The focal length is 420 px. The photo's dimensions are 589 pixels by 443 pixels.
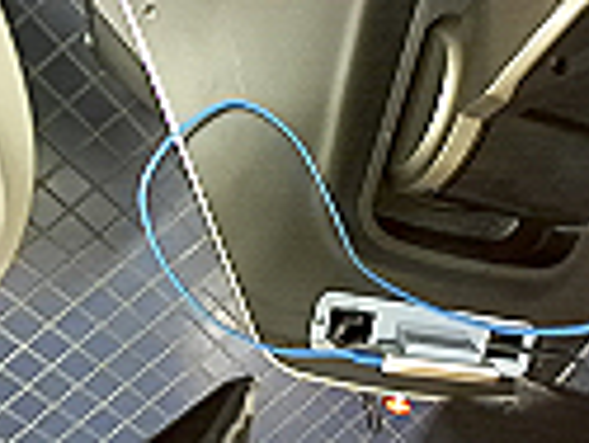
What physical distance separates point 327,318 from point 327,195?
105 millimetres

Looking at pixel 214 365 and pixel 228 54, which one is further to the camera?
pixel 214 365

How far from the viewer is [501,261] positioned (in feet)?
1.203

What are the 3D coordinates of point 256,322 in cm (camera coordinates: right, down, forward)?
(-3.1, 8.5, 35.2)

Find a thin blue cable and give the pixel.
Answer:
(275,124)

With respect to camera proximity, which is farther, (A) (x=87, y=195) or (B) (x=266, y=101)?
(A) (x=87, y=195)

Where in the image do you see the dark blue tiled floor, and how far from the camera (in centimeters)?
(68,313), 68.1 centimeters

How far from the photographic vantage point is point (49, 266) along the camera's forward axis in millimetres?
660

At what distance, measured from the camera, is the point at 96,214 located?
25.68 inches

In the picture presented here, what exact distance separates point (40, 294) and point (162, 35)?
0.527 m

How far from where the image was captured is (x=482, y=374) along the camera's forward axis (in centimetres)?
35.9

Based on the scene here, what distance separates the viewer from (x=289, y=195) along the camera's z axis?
343 millimetres

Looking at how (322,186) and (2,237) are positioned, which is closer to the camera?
(2,237)

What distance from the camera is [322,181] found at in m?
0.343

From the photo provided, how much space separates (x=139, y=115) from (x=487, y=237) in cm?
49.8

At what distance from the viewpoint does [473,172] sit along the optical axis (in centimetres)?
27.6

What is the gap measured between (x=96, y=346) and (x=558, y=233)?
0.682 m

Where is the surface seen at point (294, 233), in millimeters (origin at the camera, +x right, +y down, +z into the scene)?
(0, 10, 349)

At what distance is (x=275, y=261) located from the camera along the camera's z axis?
35.0cm
